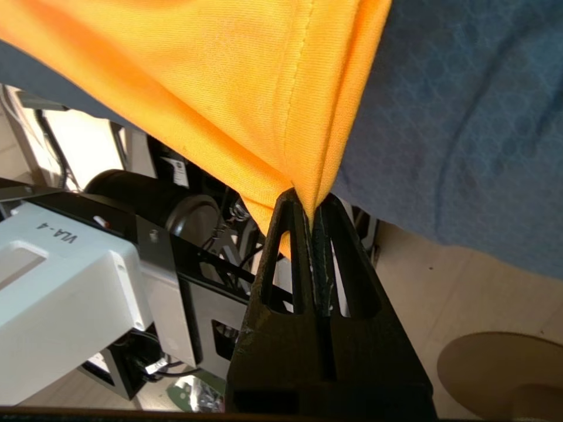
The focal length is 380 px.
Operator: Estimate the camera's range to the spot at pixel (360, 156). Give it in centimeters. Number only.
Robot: 17.8
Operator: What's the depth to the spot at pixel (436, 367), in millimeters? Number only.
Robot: 1125
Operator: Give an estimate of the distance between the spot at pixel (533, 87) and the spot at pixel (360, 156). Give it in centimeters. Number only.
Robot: 7.2
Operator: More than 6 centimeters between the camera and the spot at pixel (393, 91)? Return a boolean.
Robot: True
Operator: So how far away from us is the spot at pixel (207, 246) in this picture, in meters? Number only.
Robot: 0.403
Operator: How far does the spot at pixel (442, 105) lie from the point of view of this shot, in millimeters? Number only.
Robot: 140
